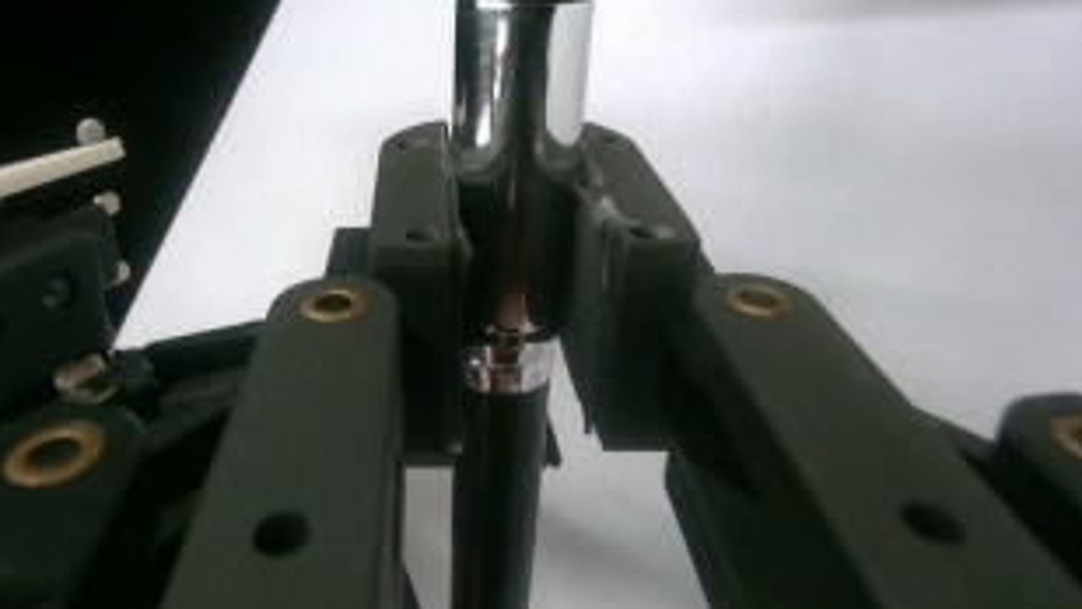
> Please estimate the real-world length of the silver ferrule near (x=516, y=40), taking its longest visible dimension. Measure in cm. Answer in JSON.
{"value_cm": 4.2}
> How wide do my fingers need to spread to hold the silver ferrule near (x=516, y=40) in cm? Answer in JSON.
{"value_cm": 1.2}
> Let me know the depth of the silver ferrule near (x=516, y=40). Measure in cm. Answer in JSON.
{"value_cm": 8.6}
